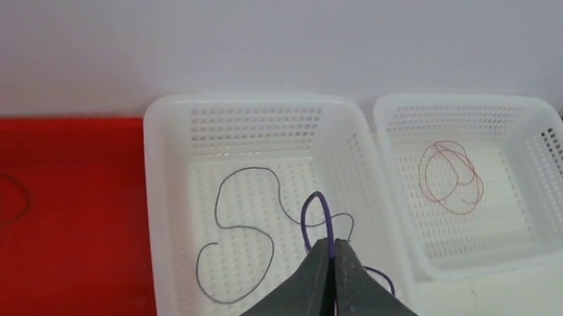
Aligning the TCP with the red tray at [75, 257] requires a shift to the left.
